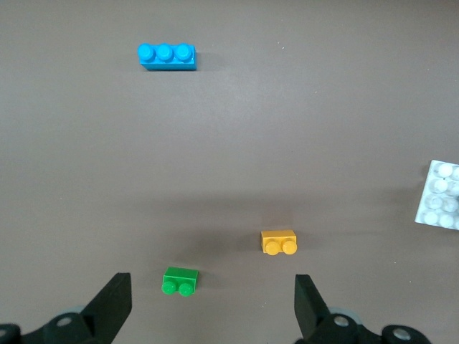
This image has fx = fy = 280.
**Question:** To swap the places of the green two-stud brick located at (179,281) and the yellow block located at (278,241), which way in the image must the yellow block located at (278,241) move, right or left?
**Answer:** left

**Question:** Which way would a fan aimed from the yellow block located at (278,241) at the green two-stud brick located at (179,281) push the air, left or right as seen by the camera?
**Answer:** left

**Question:** Seen from the wrist camera, should the robot steer its gripper left or right to retreat from the blue three-stud brick located at (166,56)?
**Answer:** right

